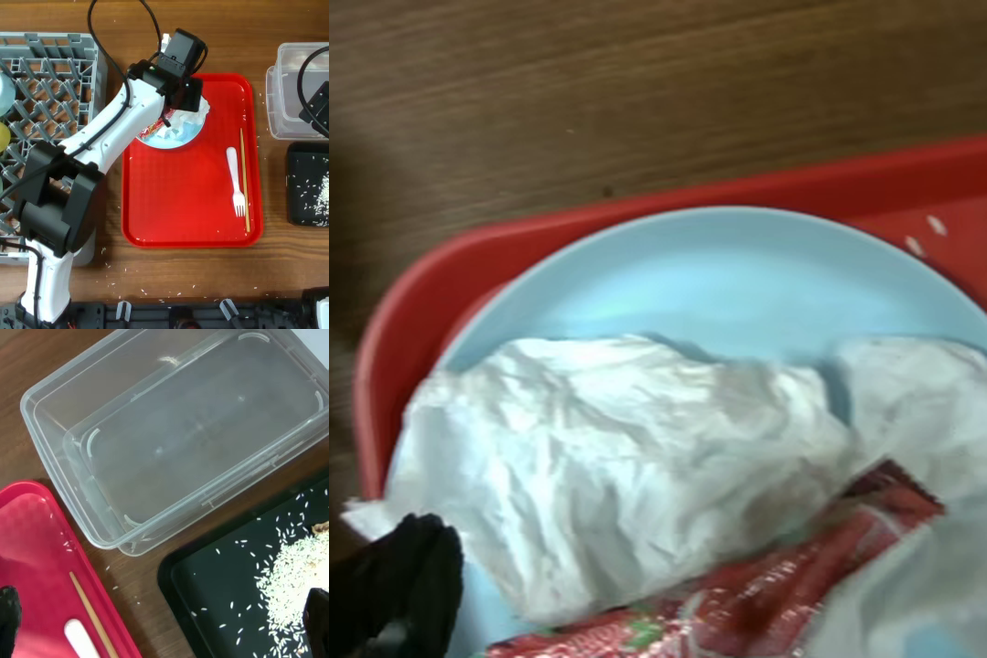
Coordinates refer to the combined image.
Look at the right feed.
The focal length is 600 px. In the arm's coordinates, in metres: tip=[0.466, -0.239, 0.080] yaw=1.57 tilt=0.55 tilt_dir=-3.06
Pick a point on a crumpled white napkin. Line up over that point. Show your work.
Crumpled white napkin: at (607, 462)
Spot straight below the gripper: (744, 487)
Error right in the image ≈ -0.038 m
Error up in the image ≈ 0.005 m
Image right, in the arm's axes = (cos(yaw), sin(yaw)) = (cos(1.57), sin(1.57)) = (0.001, 1.000)
Image up, in the arm's axes = (-sin(yaw), cos(yaw)) = (-1.000, 0.001)
Move = error right × image right + error up × image up = -0.038 × (0.001, 1.000) + 0.005 × (-1.000, 0.001) = (-0.005, -0.038) m
New position = tip + move = (0.466, -0.239) + (-0.005, -0.038) = (0.461, -0.277) m
Length of the move = √((-0.005)² + (-0.038)²) = 0.038 m
Lined up before moving (within 0.02 m)? 0.038 ≥ 0.02, so no
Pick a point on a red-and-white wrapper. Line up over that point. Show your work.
Red-and-white wrapper: at (755, 594)
Spot straight below the gripper: (744, 487)
Error right in the image ≈ 0.003 m
Error up in the image ≈ -0.021 m
Image right, in the arm's axes = (cos(yaw), sin(yaw)) = (cos(1.57), sin(1.57)) = (0.001, 1.000)
Image up, in the arm's axes = (-sin(yaw), cos(yaw)) = (-1.000, 0.001)
Move = error right × image right + error up × image up = 0.003 × (0.001, 1.000) + (-0.021) × (-1.000, 0.001) = (0.021, 0.003) m
New position = tip + move = (0.466, -0.239) + (0.021, 0.003) = (0.487, -0.236) m
Length of the move = √(0.021² + 0.003²) = 0.021 m
Lined up before moving (within 0.02 m)? 0.021 ≥ 0.02, so no
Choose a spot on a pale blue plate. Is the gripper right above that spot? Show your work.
Pale blue plate: at (698, 278)
Spot straight below the gripper: (744, 487)
Error right in the image ≈ -0.013 m
Error up in the image ≈ 0.055 m
Image right, in the arm's axes = (cos(yaw), sin(yaw)) = (cos(1.57), sin(1.57)) = (0.001, 1.000)
Image up, in the arm's axes = (-sin(yaw), cos(yaw)) = (-1.000, 0.001)
Move = error right × image right + error up × image up = -0.013 × (0.001, 1.000) + 0.055 × (-1.000, 0.001) = (-0.055, -0.013) m
New position = tip + move = (0.466, -0.239) + (-0.055, -0.013) = (0.411, -0.252) m
Length of the move = √((-0.055)² + (-0.013)²) = 0.057 m
Lined up (within 0.02 m)? 0.057 ≥ 0.02, so no
